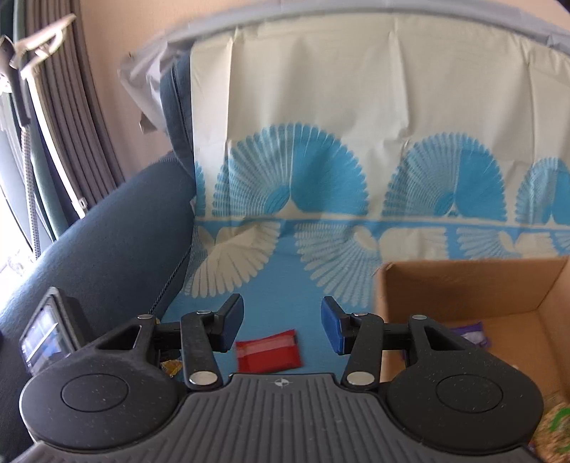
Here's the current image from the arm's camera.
So which is further, the cover at (285, 285) or the open box at (463, 289)? Reply in plain English. -> Between the cover at (285, 285) and the open box at (463, 289), the object deeper in the scene is the cover.
Between the armrest at (107, 242) and the purple wrapper at (472, 331), what's closest to the camera? Reply in plain English. -> Between the armrest at (107, 242) and the purple wrapper at (472, 331), the one closer to the camera is the purple wrapper.
what depth is the red packet at (268, 351) at
No need to be exact. Reply in plain English. -> Seen from the camera, the red packet at (268, 351) lies at a depth of 315mm.
Which one is closer up, the surface at (493, 342) or the surface at (65, 198)? Reply in plain English. -> Checking the surface at (493, 342) against the surface at (65, 198), the one with less depth is the surface at (493, 342).
Find the depth of the surface at (102, 323). No need to be exact. Reply in plain English. -> The z-distance from the camera to the surface at (102, 323) is 267mm.
I want to know how far the surface at (224, 192) is from the camera. No need to be exact. Reply in plain English. -> The camera is separated from the surface at (224, 192) by 445mm.
In this image, which is closer: the surface at (75, 239) or the surface at (298, 228)? Reply in plain English. -> Of the surface at (75, 239) and the surface at (298, 228), the shallower in depth is the surface at (75, 239).
